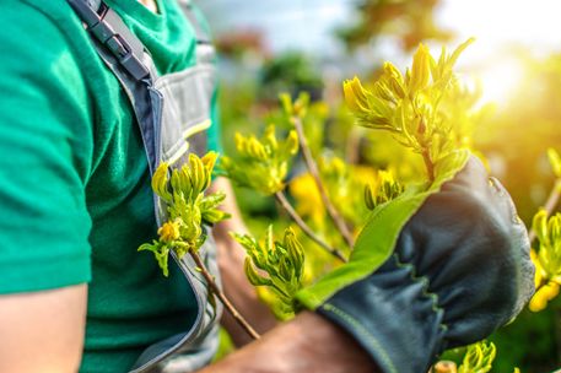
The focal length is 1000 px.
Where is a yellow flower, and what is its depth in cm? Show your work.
Position in the image: (420, 109)
Edge pixels: (354, 77), (467, 153)
Apparent span = √((467 - 354)² + (153 - 77)²) = 136 px
Actual span ≈ 10.7 cm
Depth = focal length · actual span / apparent span = 1000 · 10.7 / 136 = 78.7 cm
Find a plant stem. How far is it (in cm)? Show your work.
Position in the image: (321, 183)
Edge pixels: (292, 117), (350, 247)
Apparent span = √((350 - 292)² + (247 - 117)²) = 142 px
Actual span ≈ 16.4 cm
Depth = focal length · actual span / apparent span = 1000 · 16.4 / 142 = 115.5 cm
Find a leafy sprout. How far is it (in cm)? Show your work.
Position in the image: (184, 207)
Edge pixels: (166, 275), (198, 157)
Apparent span = √((198 - 166)² + (275 - 157)²) = 122 px
Actual span ≈ 10.2 cm
Depth = focal length · actual span / apparent span = 1000 · 10.2 / 122 = 83.6 cm
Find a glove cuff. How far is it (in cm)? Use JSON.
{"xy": [389, 331], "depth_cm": 73.8}
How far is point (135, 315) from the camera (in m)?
0.942
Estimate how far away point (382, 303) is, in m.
0.743
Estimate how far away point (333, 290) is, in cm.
74.1
